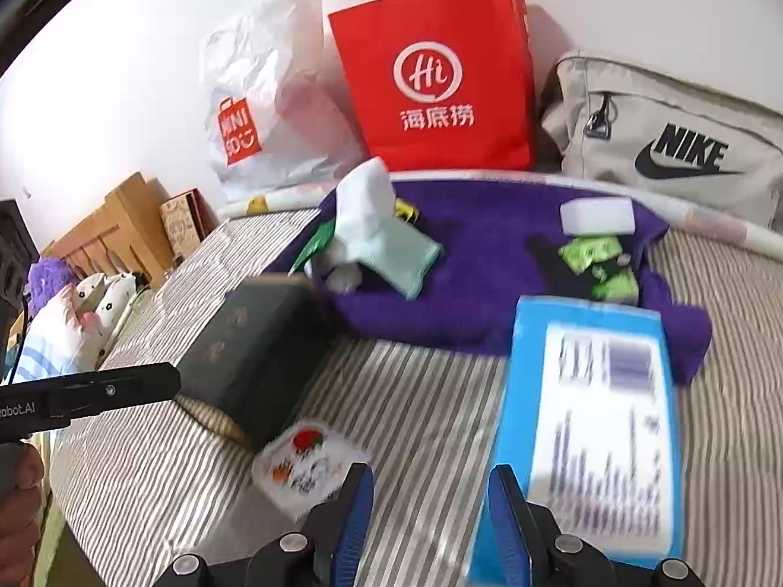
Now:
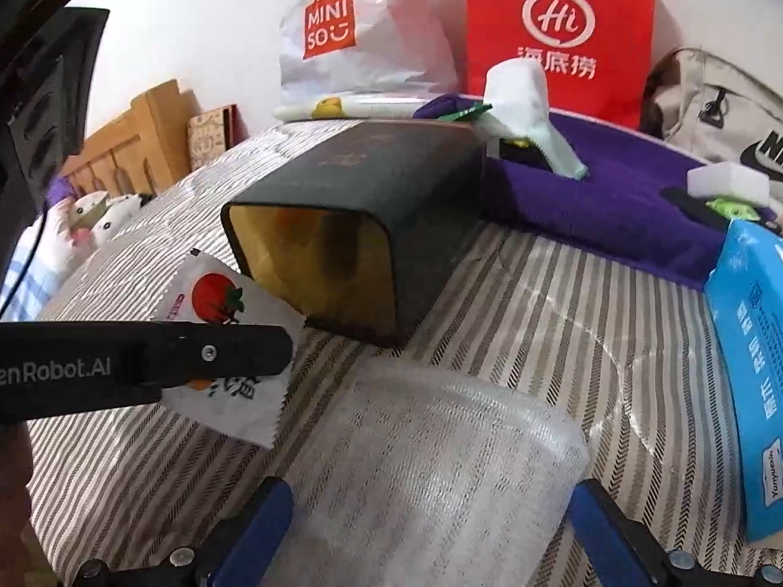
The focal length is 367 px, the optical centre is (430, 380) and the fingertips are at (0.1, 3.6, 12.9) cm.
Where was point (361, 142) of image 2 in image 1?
[230, 321]
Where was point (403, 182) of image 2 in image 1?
[243, 366]
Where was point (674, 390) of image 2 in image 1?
[444, 473]
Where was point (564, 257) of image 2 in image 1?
[392, 359]
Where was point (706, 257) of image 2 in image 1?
[508, 335]
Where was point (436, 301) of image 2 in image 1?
[294, 417]
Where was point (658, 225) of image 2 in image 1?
[458, 321]
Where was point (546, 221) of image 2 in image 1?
[377, 333]
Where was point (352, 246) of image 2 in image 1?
[221, 417]
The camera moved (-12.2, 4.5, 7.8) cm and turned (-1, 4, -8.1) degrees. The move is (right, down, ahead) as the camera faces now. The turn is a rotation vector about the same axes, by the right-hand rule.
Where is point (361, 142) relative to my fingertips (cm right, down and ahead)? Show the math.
In image 1: (230, 321)
Lens distortion: too large to triangulate
Depth by eye ≈ 14.5 cm
Right of the camera ≈ -3.3 cm
Down from the camera ≈ -11.3 cm
Offset = (right, down, depth) - fingertips = (-3.3, -11.3, 14.5) - (0.1, 3.6, 12.9) = (-3.4, -14.9, 1.6) cm
Between the fingers? no
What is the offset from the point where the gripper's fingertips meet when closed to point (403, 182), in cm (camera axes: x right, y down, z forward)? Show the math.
In image 1: (243, 366)
Lens distortion: too large to triangulate
Depth by eye ≈ 11.7 cm
Right of the camera ≈ -1.0 cm
Down from the camera ≈ -7.1 cm
Offset = (right, down, depth) - fingertips = (-1.0, -7.1, 11.7) - (0.1, 3.6, 12.9) = (-1.1, -10.7, -1.2) cm
Between the fingers? no
